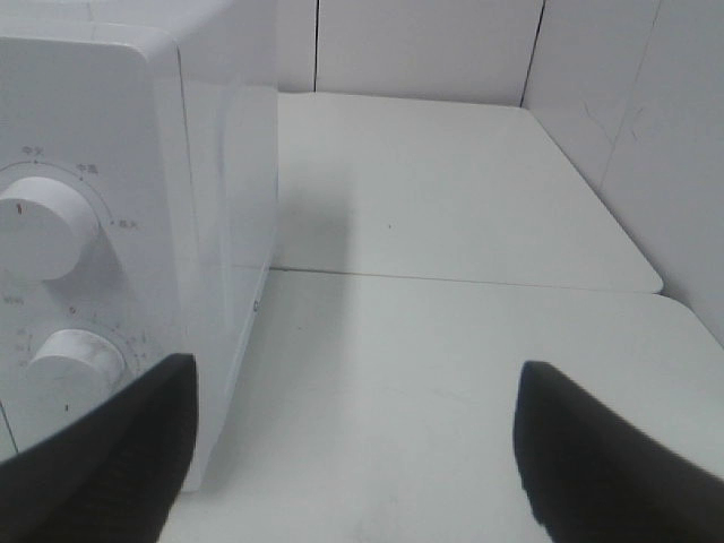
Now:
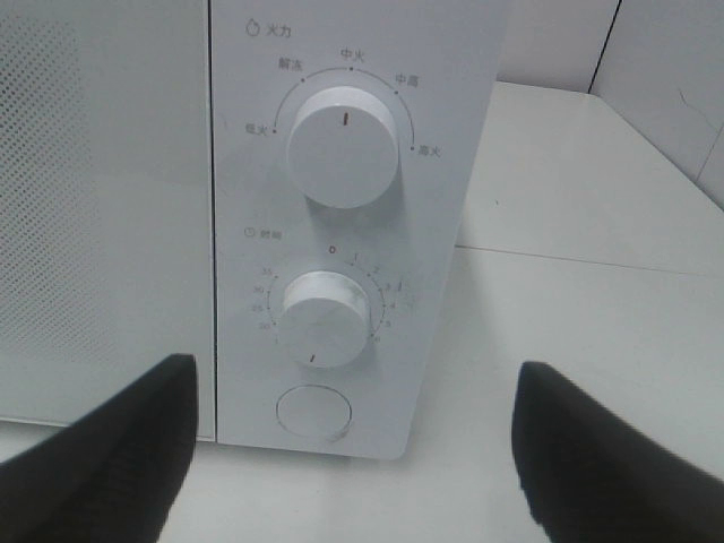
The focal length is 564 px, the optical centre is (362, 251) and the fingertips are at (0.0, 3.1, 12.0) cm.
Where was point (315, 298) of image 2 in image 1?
[49, 356]
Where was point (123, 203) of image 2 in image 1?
out of view
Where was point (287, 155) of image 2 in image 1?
out of view
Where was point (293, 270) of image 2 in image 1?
[45, 329]
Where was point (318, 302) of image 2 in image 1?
[53, 359]
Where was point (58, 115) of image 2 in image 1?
out of view
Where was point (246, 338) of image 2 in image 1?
[22, 390]
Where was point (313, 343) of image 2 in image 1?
[63, 394]
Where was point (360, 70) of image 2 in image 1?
[44, 163]
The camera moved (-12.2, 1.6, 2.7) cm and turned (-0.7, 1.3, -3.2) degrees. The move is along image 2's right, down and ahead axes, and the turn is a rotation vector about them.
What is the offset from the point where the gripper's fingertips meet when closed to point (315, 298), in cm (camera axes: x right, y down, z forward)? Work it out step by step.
Match in image 1: (49, 356)
Lens distortion: small
With the camera's turn undone = (49, 356) rotated by (0.7, -1.3, 3.2) degrees = (27, 332)
Disparity in x = 27 - 315 = -288 px
Pixels from centre = 27 - 362 = -335 px
Depth = (focal length * move right - pixels from centre * move ahead) / disparity = (564 * (-12.2) - (-335) * 2.7) / (-288) = (-6880.8 - (-904.5)) / (-288) = -5976.3 / (-288) = 20.8 cm
Right of the camera = (x - centre x) * depth / focal length = (315 - 362) * 20.8 / 564 = -1.7 cm
Down from the camera = (y - centre y) * depth / focal length = (298 - 251) * 20.8 / 564 = 1.7 cm
Offset = (right, down, depth) - fingertips = (-1.7, 1.7, 20.8) - (0.0, 3.1, 12.0) = (-1.7, -1.4, 8.8) cm
If I closed now, would that point be between the fingertips? no
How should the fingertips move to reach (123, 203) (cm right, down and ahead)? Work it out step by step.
Match in image 1: out of view, so can't triangulate
Depth by eye ~ 21.5 cm
Right of the camera = (x - centre x) * depth / focal length = (123 - 362) * 21.5 / 564 = -9.1 cm
Down from the camera = (y - centre y) * depth / focal length = (203 - 251) * 21.5 / 564 = -1.8 cm
Offset = (right, down, depth) - fingertips = (-9.1, -1.8, 21.5) - (0.0, 3.1, 12.0) = (-9.1, -4.9, 9.5) cm
If I closed now, would that point be between the fingertips? no
